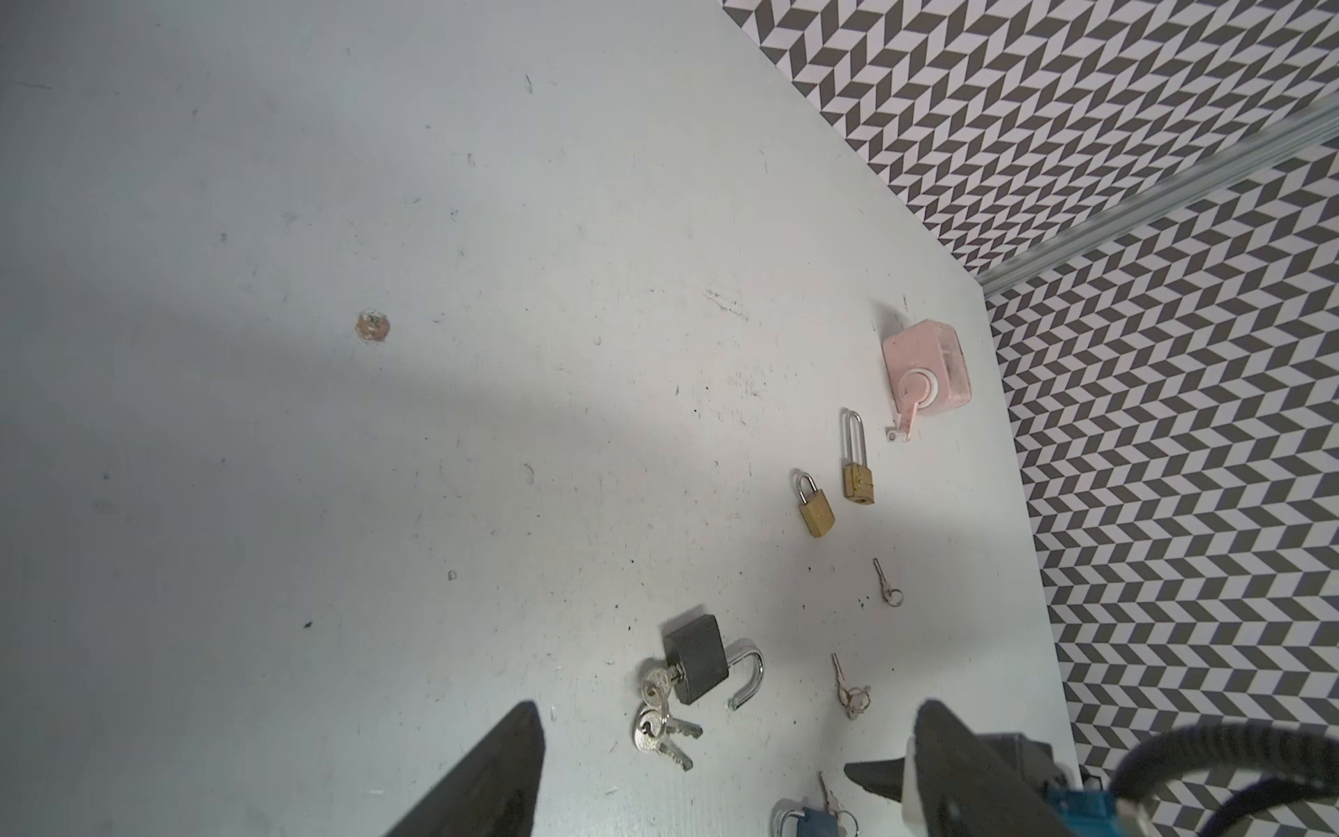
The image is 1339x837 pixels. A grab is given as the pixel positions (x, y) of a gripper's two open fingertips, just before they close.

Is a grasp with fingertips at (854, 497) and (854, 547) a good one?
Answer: No

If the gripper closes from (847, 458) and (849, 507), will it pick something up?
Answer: Yes

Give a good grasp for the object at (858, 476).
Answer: [[826, 450], [883, 508]]

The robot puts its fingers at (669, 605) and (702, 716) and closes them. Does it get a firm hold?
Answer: Yes

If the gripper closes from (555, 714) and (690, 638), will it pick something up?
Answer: No

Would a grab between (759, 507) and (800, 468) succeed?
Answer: No

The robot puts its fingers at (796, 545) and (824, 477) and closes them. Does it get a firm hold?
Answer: Yes

